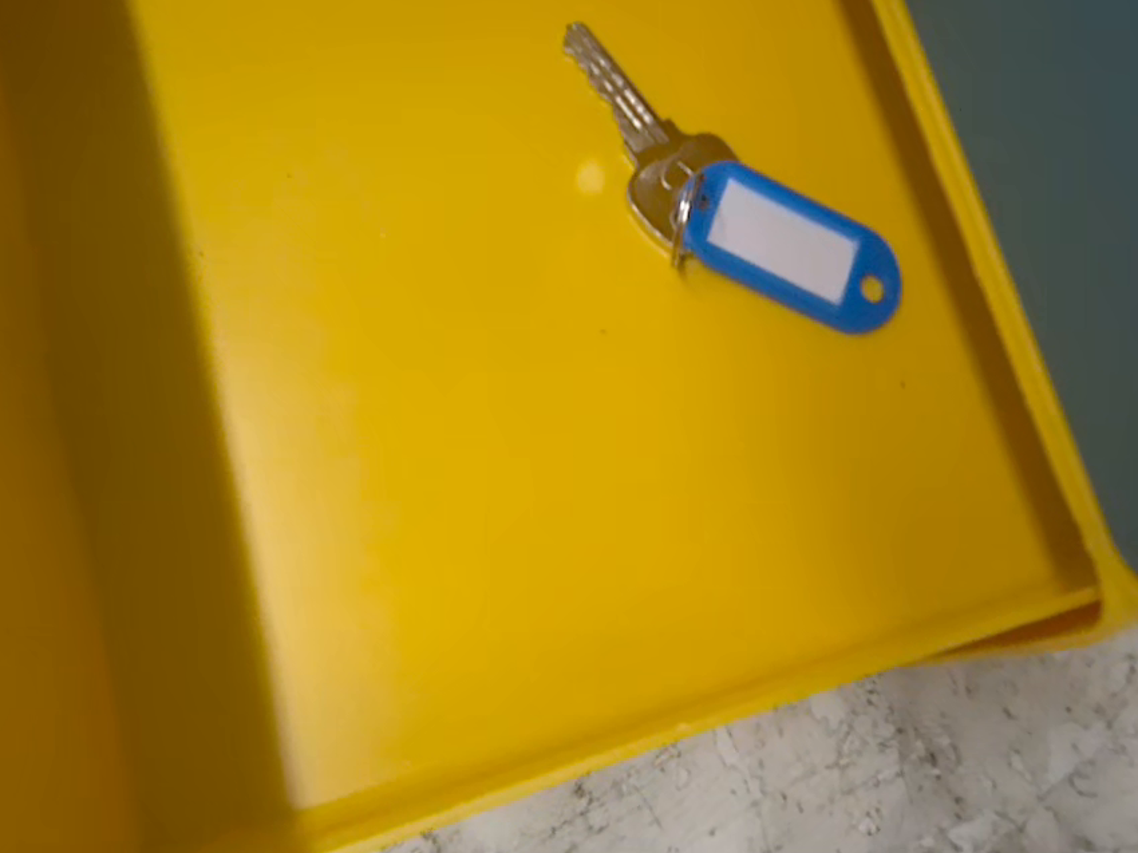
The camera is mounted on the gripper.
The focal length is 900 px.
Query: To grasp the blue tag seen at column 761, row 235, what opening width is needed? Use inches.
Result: Approximately 0.8 inches.
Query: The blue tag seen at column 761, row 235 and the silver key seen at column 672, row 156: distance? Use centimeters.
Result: Approximately 2.4 centimeters.
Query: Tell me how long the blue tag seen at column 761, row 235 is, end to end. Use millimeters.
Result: Approximately 48 millimeters.
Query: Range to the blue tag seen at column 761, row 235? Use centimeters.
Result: Approximately 18.6 centimeters.
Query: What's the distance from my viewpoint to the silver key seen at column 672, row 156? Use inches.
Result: Approximately 7.4 inches.
